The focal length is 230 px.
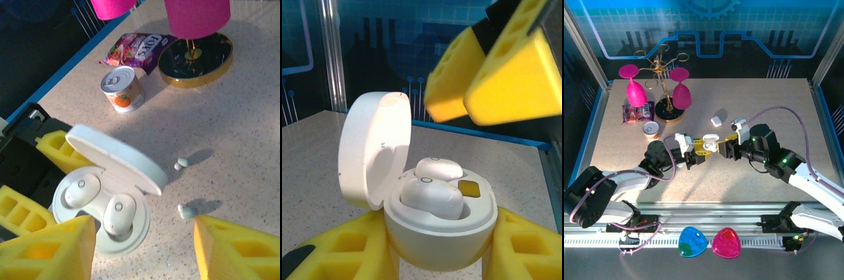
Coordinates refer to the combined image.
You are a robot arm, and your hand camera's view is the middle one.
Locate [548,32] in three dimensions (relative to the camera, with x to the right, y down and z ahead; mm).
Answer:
(43, -37, 74)

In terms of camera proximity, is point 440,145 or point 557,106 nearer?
point 557,106

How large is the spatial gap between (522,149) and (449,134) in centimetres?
20.3

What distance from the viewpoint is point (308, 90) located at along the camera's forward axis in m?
0.736

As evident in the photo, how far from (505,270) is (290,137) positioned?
0.670m

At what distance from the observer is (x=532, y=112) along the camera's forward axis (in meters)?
0.086

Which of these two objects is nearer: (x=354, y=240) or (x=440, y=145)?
(x=354, y=240)

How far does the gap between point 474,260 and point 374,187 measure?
40mm

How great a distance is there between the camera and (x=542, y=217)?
0.366 m

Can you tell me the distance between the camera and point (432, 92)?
135 mm

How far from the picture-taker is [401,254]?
72 millimetres

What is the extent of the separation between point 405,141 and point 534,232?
6.5 centimetres

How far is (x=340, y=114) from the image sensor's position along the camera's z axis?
78.2 cm

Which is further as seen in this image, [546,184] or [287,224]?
[546,184]

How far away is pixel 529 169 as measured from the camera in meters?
0.502

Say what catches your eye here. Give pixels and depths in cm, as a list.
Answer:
- round white charging case [440, 233]: 6.2 cm

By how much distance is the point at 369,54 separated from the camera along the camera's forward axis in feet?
2.454

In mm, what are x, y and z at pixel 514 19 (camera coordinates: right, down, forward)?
(40, -52, 95)
